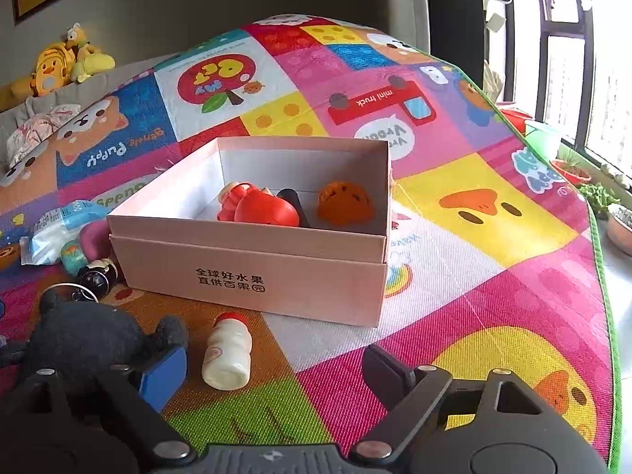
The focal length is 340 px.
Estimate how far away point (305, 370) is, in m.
0.197
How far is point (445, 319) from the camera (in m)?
0.213
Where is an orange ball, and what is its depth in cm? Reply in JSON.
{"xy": [344, 201], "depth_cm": 32.1}
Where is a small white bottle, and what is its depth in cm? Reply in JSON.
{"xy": [228, 353], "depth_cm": 18.2}
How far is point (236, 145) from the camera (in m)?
0.377
